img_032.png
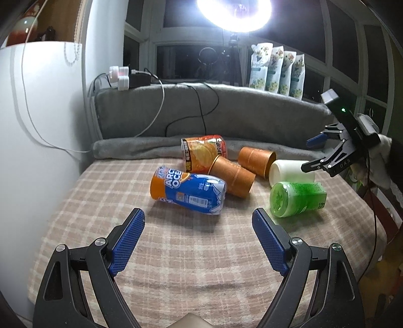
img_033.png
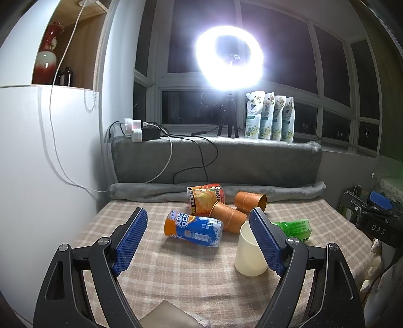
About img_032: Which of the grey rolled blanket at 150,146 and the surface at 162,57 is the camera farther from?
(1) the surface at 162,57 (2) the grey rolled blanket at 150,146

(1)

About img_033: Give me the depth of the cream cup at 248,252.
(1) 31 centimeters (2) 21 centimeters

(2)

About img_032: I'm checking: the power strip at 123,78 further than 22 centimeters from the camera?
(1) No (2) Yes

(2)

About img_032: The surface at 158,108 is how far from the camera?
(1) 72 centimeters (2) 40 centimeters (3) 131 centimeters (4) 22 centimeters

(2)

